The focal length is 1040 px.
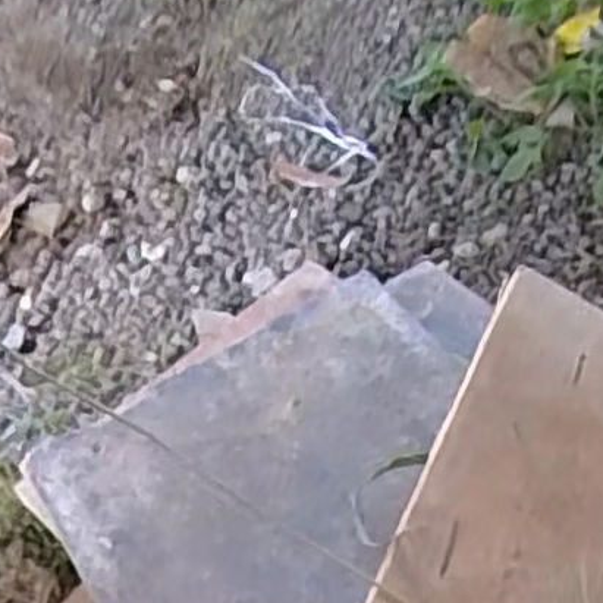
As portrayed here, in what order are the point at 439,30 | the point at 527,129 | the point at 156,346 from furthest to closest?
the point at 439,30 → the point at 527,129 → the point at 156,346

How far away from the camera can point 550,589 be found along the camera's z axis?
48.9 cm

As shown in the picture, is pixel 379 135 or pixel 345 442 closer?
pixel 345 442

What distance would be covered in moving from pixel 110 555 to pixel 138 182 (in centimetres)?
39.3

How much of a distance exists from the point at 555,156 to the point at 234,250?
10.34 inches

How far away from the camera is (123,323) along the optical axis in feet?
2.549

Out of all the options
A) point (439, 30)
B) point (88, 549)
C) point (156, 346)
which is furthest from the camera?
point (439, 30)

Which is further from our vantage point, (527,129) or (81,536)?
(527,129)

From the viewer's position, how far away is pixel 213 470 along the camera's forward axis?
0.594 metres

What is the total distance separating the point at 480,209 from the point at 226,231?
19.9cm

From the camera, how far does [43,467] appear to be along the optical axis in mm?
606

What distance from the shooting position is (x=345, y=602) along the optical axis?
1.721ft

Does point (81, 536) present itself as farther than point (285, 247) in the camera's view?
No

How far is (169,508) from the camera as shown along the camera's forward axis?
577 mm

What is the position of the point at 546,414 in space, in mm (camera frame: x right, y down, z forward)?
(129, 59, 536)

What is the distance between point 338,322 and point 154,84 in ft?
1.264

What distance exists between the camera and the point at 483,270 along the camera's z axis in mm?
757

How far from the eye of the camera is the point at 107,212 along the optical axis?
0.859 m

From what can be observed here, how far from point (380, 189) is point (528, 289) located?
26.5cm

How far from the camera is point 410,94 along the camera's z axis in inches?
33.99

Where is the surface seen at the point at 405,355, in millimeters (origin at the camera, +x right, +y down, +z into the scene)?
(64, 33, 632)

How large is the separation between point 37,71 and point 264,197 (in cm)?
27.6

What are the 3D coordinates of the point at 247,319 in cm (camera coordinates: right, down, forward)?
(-3.7, 1.2, 71.2)
